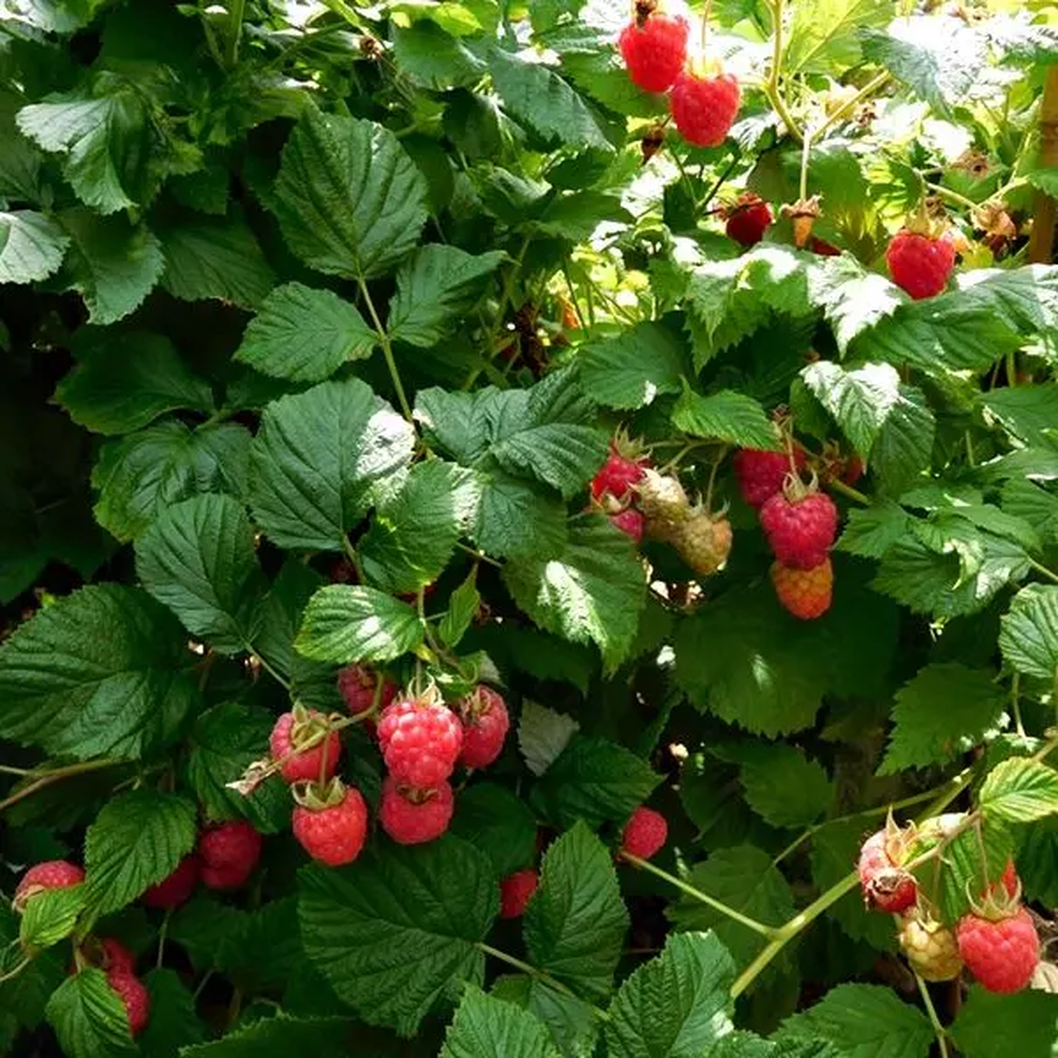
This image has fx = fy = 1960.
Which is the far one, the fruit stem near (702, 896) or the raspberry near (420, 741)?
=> the fruit stem
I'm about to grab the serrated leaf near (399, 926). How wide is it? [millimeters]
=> 40 mm
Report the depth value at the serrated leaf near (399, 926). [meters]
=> 0.497 m
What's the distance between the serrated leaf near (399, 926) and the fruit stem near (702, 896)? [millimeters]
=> 83 mm
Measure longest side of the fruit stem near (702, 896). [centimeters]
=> 4.7 cm
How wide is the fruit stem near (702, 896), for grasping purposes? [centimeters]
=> 0.2 cm
